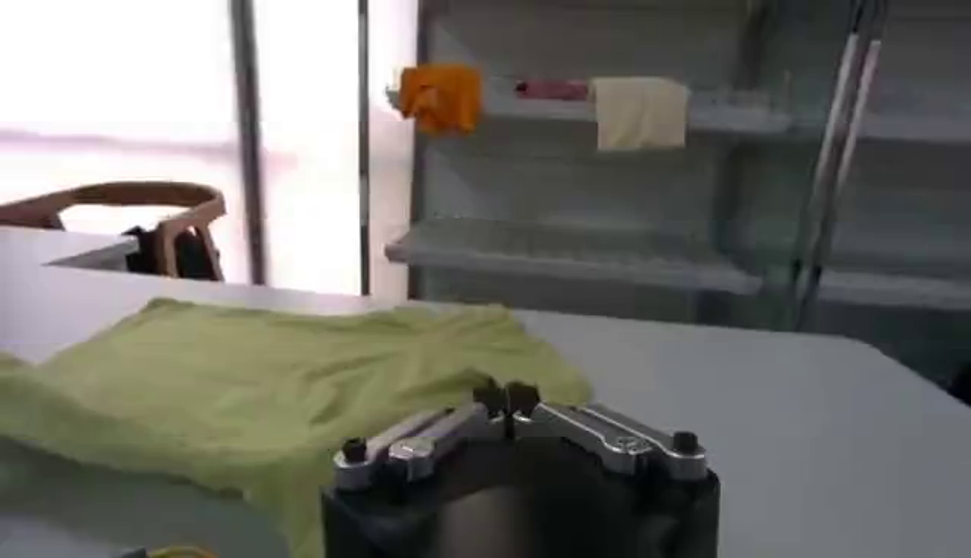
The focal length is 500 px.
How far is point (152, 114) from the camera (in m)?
1.85
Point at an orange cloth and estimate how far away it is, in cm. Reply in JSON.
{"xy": [440, 102], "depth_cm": 110.2}
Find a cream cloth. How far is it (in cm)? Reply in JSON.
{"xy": [642, 103], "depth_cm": 108.1}
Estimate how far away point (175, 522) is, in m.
0.30
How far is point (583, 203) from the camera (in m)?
1.51
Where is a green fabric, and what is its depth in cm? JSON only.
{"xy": [217, 396], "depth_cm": 42.9}
